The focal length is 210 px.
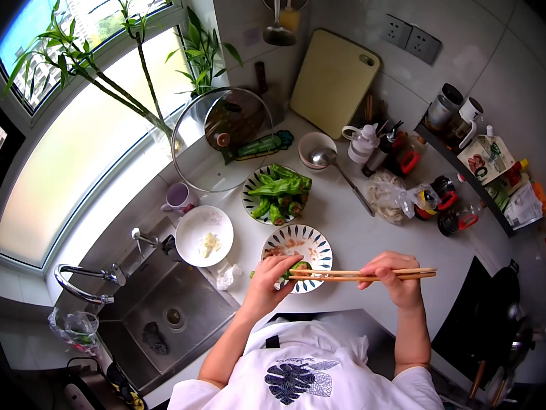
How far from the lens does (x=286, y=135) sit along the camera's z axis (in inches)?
31.39

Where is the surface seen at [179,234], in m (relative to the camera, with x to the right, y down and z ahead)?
(-0.312, 0.097, 0.645)

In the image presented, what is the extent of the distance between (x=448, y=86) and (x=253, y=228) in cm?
70.0

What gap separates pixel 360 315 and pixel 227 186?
0.81 m

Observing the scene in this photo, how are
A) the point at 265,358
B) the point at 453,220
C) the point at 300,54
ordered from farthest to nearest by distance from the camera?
the point at 300,54 → the point at 453,220 → the point at 265,358

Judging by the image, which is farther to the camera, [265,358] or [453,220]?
[453,220]

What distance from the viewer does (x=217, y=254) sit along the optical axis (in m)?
0.64

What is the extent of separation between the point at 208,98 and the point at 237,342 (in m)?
0.66

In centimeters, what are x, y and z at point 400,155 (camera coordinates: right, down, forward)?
(43.4, -16.6, 60.7)

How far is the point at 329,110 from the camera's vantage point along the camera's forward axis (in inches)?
28.31

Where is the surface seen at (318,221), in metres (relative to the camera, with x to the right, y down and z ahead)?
(0.148, 0.054, 0.669)

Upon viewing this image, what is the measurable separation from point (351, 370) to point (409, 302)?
0.438 ft

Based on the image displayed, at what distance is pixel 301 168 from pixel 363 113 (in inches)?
12.14

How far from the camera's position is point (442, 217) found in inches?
24.15

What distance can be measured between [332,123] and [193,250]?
0.68 meters

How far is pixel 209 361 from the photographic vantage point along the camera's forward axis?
0.34m

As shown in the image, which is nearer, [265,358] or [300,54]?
[265,358]

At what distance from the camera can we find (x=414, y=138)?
0.55m

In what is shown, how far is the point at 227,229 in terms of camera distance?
65.4cm

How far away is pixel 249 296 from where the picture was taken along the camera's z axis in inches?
14.46

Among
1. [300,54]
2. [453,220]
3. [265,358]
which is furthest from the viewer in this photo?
[300,54]

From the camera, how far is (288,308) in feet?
1.87
